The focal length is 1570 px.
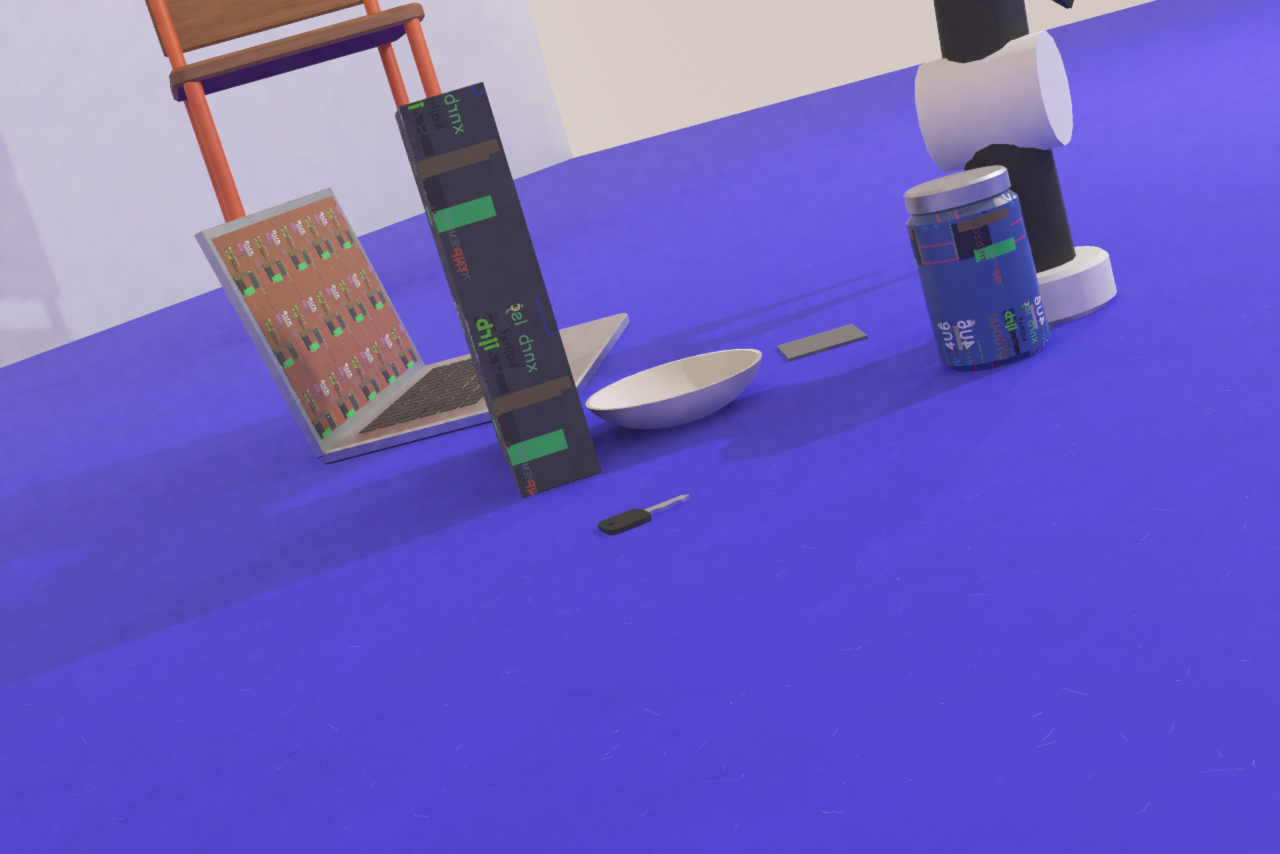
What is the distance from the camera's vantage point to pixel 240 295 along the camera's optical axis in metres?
1.326

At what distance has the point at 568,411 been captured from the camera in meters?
1.029

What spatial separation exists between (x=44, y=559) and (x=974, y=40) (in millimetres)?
846

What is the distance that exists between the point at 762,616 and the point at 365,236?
14.370ft

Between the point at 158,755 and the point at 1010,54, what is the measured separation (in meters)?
0.696

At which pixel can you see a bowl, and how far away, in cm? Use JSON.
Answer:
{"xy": [674, 385], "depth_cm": 118.5}

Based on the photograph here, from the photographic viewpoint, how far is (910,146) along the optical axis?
262.9 cm

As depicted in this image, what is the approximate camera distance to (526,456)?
3.376ft

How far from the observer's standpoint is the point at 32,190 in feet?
13.083

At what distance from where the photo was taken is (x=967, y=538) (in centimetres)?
71.8

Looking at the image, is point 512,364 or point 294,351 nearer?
point 512,364

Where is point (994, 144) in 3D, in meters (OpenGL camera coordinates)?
(0.242, 0.192, -1.069)

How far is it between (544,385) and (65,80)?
11.598 ft

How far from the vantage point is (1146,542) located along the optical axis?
2.138ft

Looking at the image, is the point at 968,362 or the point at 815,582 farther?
the point at 968,362

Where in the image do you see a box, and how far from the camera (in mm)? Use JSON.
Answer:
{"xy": [497, 287], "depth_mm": 1007}

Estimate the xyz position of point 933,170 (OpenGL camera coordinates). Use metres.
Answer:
(0.410, 0.358, -2.189)

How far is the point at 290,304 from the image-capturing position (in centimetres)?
141.4
